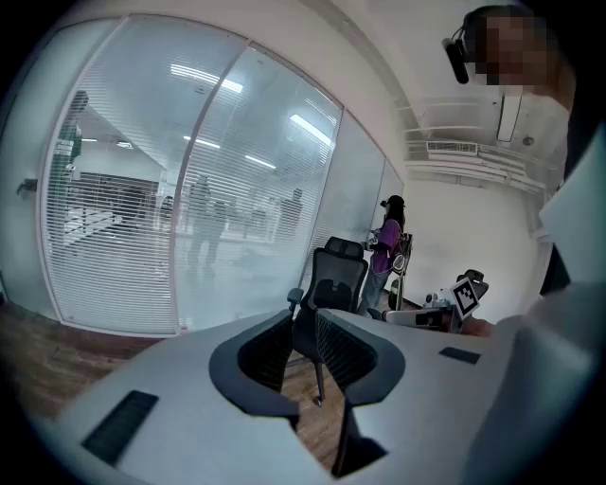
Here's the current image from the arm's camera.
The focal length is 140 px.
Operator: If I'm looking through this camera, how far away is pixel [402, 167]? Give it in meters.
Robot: It's roughly 2.257 meters from the lens.
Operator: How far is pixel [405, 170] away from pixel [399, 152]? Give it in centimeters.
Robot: Roughly 55.4 centimeters.
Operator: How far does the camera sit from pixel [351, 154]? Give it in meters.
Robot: Roughly 1.362 meters from the viewpoint.
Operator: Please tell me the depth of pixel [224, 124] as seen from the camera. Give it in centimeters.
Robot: 66.6 centimeters, roughly.
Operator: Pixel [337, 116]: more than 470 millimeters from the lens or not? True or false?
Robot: true
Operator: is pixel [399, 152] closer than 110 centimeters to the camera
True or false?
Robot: false
